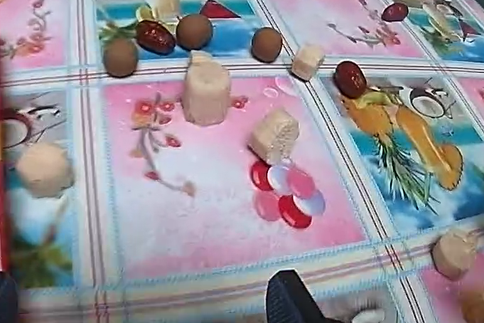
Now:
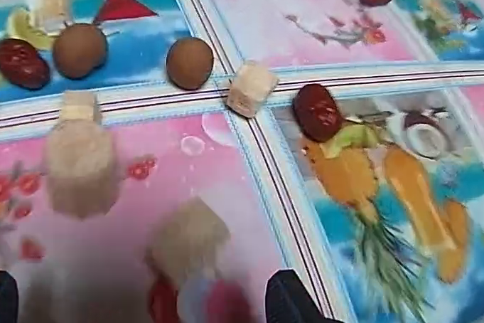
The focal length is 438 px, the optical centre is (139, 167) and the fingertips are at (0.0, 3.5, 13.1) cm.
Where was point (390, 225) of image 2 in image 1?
[402, 150]
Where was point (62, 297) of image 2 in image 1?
[195, 168]
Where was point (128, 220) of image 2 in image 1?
[233, 129]
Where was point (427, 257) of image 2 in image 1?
[430, 172]
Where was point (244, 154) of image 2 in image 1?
[304, 100]
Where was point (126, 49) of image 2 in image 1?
[222, 36]
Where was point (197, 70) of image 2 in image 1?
[273, 48]
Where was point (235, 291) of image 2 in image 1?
[304, 172]
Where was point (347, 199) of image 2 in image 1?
[372, 132]
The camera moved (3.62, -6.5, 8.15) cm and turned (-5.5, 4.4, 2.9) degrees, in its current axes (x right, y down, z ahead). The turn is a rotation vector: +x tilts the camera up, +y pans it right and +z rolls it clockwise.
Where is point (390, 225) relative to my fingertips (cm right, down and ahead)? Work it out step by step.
In image 1: (402, 150)
Lens distortion: too large to triangulate
Depth ~ 15.9 cm
Right of the camera ~ 10.4 cm
Down from the camera ~ 2.4 cm
From the fingertips = (right, down, depth) - fingertips = (10.4, 2.4, 15.9) - (0.0, 3.5, 13.1) = (10.4, -1.1, 2.8) cm
Would closing now pinch that exact spot? no
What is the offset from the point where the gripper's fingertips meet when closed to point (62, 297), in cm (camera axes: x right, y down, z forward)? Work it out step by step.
In image 1: (195, 168)
Lens distortion: small
Corrected for the turn = (195, 168) rotated by (5.5, -4.4, -2.9) degrees = (160, 124)
Shift in y = 124 - 297 = -173 px
Pixels from centre = 124 - 167 = -43 px
Depth = (focal length * move down - pixels from centre * move ahead) / shift = (438 * (-6.5) - (-43) * 8.15) / (-173) = (-2847 - (-350.45)) / (-173) = -2496.55 / (-173) = 14.4 cm
Right of the camera ~ -2.6 cm
Down from the camera ~ 4.5 cm
From the fingertips = (right, down, depth) - fingertips = (-2.6, 4.5, 14.4) - (0.0, 3.5, 13.1) = (-2.6, 1.0, 1.3) cm
Would closing now pinch that exact spot? maybe
